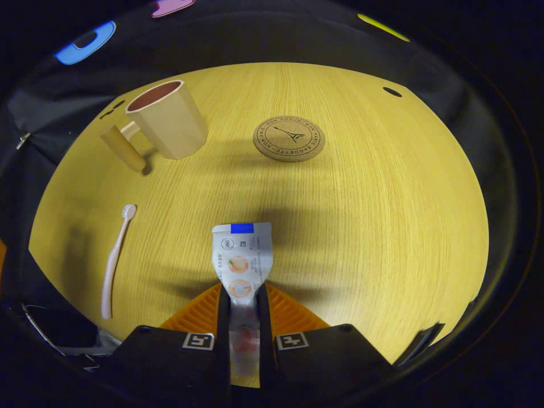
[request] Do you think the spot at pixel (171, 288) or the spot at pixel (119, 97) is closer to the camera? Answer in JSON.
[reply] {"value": "spot at pixel (171, 288)"}
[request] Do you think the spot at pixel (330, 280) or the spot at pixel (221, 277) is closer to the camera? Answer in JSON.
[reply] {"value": "spot at pixel (221, 277)"}
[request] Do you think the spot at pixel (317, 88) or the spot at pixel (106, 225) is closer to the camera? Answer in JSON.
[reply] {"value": "spot at pixel (106, 225)"}
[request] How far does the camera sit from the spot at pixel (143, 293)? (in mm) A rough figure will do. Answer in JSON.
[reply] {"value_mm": 135}
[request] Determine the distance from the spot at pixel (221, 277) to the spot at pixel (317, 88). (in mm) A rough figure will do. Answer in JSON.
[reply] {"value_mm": 379}
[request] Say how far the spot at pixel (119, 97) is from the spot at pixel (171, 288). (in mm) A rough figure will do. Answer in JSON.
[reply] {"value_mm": 843}
